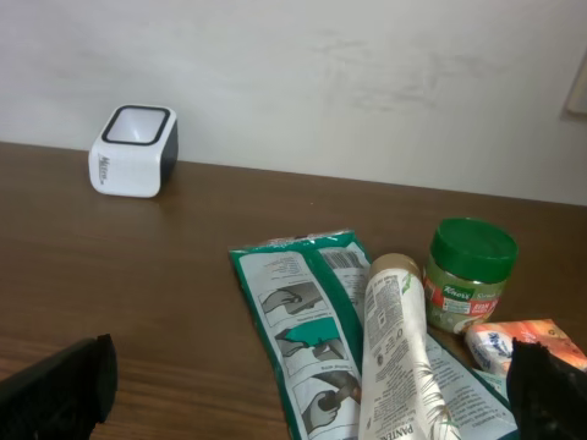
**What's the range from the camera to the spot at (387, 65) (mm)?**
537 mm

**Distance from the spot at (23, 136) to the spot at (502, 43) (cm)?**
73.0 cm

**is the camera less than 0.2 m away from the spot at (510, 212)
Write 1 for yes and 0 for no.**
0

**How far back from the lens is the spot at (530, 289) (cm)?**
41.1 cm

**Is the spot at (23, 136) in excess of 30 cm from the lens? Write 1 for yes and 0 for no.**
1

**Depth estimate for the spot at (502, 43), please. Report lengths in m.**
0.507 m

